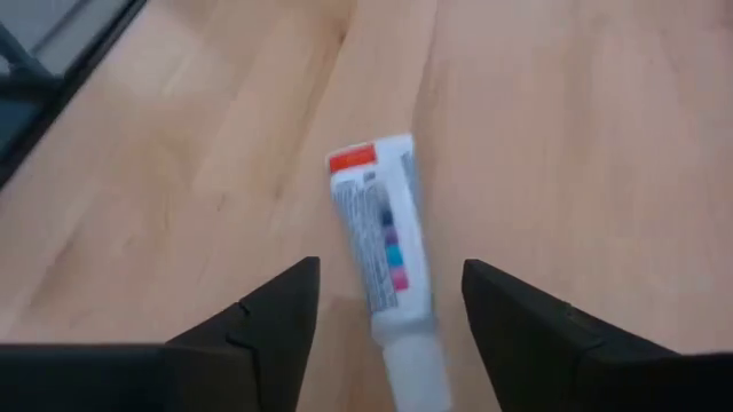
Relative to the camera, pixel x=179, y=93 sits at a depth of 199 millimetres.
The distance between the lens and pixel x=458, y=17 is 194 millimetres.
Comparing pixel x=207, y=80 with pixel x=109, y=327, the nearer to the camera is pixel x=109, y=327.
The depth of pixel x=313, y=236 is 145 millimetres.
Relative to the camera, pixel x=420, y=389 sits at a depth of 114 millimetres.
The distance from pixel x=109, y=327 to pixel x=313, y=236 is 84 millimetres.
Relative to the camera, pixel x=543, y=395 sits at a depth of 68 millimetres.
